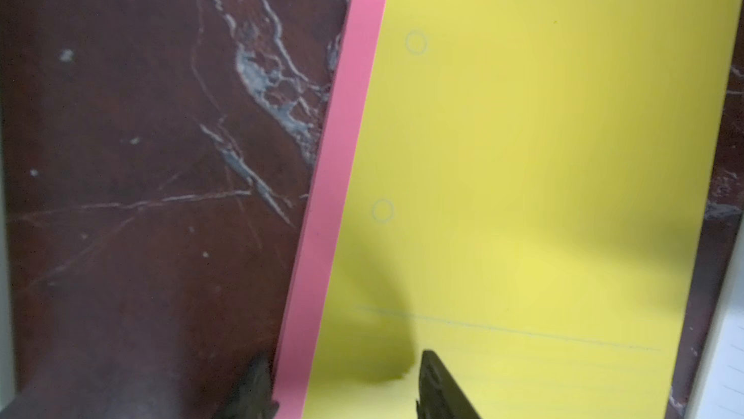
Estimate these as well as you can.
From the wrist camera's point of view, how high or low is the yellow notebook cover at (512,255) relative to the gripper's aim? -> up by 14 millimeters
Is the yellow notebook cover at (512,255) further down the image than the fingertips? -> no
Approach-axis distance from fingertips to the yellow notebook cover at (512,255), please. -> approximately 27 millimeters
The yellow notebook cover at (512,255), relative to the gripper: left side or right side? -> right
